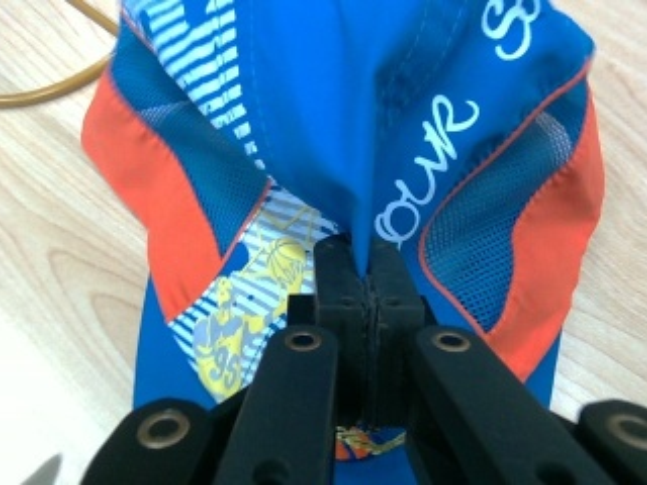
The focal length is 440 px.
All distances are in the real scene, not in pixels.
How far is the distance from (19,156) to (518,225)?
0.21 meters

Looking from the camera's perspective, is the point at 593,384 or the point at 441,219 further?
the point at 593,384

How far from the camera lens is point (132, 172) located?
173mm

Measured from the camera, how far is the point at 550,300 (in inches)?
6.13

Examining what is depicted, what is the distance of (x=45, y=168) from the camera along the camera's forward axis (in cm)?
19.5

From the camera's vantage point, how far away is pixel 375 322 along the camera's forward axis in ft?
0.27

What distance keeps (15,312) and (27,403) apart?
38mm

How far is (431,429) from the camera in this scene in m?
0.07

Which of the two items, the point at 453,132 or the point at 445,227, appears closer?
the point at 453,132

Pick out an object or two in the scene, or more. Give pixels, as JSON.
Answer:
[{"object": "cap", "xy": [342, 100]}]

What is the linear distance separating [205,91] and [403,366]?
0.274 feet

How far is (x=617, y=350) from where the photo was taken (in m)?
0.17

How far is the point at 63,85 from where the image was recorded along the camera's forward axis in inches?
7.89

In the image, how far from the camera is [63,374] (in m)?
0.17

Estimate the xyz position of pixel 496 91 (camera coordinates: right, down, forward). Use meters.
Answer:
(0.046, -0.040, 0.117)

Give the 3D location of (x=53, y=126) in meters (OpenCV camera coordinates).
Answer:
(-0.125, -0.054, 0.199)

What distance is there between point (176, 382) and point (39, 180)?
0.11 m

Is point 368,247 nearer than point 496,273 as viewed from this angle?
Yes
